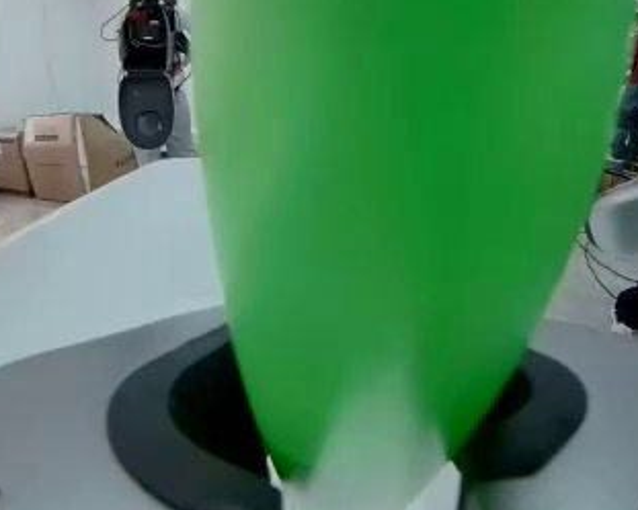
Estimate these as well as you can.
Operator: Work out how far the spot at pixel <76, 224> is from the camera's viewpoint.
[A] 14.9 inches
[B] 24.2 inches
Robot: B
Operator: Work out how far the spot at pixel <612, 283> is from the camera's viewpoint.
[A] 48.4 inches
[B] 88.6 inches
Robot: A
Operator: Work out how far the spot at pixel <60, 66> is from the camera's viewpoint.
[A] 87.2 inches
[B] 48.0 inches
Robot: A
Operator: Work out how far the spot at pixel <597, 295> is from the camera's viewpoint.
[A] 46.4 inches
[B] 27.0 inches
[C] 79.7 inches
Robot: A
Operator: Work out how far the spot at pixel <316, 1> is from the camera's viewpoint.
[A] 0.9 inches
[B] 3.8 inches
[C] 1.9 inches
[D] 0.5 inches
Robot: B
